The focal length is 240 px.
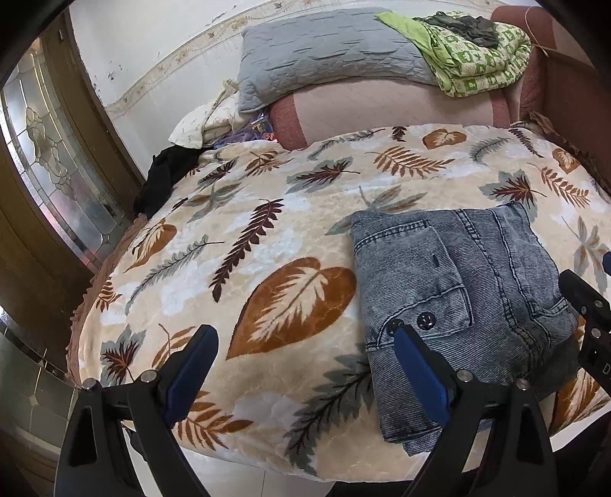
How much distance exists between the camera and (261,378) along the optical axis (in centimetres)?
20.8

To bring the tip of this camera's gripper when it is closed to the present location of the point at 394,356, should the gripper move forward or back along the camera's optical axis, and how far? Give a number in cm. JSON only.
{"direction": "forward", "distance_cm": 2.0}

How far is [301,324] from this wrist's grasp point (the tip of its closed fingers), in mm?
109

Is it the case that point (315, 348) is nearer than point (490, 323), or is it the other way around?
point (490, 323)

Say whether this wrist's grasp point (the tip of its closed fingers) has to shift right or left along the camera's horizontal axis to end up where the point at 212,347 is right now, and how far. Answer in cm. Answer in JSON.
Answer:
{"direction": "left", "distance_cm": 4.5}

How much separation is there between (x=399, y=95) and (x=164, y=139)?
3.644 feet

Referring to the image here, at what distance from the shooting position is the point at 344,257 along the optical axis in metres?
0.287

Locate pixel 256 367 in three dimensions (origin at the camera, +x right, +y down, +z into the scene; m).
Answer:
(-0.049, 0.105, 0.216)

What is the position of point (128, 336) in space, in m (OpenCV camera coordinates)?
(-0.292, 0.122, 0.295)

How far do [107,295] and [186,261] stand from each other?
247 mm

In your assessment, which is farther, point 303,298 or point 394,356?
point 303,298

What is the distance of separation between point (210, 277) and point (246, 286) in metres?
0.073

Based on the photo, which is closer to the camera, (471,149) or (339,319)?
(339,319)

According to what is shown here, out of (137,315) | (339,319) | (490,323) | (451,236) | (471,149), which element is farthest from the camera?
(471,149)

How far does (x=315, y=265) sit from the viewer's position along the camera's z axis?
29.1cm

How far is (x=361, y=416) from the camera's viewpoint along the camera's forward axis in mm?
163

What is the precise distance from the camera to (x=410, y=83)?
18.48 inches

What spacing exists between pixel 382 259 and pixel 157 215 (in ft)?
2.221

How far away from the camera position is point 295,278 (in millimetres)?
286

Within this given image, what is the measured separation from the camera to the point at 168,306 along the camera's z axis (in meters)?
0.315

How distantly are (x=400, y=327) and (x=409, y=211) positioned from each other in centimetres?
25.7

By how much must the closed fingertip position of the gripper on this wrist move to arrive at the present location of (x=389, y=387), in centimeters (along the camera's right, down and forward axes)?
(6.1, 5.4, 1.2)

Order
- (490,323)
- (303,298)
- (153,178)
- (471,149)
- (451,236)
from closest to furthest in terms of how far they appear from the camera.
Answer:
(490,323) < (451,236) < (303,298) < (471,149) < (153,178)

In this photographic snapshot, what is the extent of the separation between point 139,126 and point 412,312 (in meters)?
1.432

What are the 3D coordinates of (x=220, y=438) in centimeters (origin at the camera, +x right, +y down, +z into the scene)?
(-8.5, 17.8, 17.7)

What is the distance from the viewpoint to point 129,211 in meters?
0.967

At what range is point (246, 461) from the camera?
0.531ft
